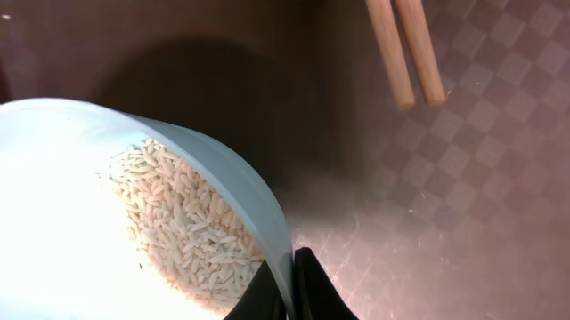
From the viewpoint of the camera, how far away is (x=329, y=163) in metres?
0.14

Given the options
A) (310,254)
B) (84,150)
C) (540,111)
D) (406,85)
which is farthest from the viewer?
(540,111)

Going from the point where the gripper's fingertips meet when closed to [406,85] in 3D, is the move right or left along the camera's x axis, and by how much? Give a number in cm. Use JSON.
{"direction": "right", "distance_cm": 2.8}

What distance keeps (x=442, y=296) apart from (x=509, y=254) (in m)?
0.04

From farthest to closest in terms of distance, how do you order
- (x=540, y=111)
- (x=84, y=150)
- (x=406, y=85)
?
(x=540, y=111) > (x=84, y=150) > (x=406, y=85)

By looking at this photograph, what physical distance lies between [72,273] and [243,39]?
0.12 m

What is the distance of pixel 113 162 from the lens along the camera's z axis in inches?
4.57

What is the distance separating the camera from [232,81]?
13.4 cm

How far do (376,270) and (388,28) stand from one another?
0.376 feet

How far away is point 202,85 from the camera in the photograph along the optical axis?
0.14 metres

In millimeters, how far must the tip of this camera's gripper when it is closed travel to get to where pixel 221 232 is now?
33

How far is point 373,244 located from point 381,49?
0.10m

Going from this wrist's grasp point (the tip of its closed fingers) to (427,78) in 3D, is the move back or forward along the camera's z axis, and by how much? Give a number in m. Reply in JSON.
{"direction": "back", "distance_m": 0.030}

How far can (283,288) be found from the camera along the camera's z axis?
0.225ft

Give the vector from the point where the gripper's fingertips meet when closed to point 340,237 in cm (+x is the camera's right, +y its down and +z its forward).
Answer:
(2.7, 0.4, 4.5)

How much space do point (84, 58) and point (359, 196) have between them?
0.14m

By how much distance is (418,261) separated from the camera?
0.14 m

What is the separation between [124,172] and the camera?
4.62 inches

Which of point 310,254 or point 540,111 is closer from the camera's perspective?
point 310,254

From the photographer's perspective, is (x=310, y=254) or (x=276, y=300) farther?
(x=310, y=254)

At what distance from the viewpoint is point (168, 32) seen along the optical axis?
133mm

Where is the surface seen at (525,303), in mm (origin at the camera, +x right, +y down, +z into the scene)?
(117, 71, 141)

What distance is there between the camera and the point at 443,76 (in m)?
0.13

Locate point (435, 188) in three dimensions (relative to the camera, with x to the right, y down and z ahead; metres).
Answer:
(0.071, 0.013, 0.137)

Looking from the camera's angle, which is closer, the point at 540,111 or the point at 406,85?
the point at 406,85

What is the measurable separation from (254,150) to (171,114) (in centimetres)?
4.3

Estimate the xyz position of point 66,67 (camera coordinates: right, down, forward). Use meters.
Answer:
(-0.104, -0.044, 0.135)
